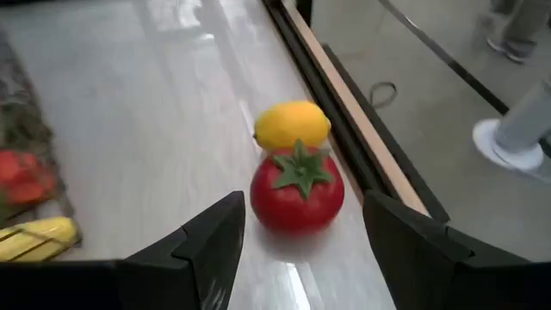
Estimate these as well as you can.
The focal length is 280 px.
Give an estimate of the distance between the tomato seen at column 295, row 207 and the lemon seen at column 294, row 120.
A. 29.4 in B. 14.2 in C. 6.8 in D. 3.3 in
D

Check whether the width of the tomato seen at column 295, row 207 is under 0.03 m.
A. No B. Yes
A

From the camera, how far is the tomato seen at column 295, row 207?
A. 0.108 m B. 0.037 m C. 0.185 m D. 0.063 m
C

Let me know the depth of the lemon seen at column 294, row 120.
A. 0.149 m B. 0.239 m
B

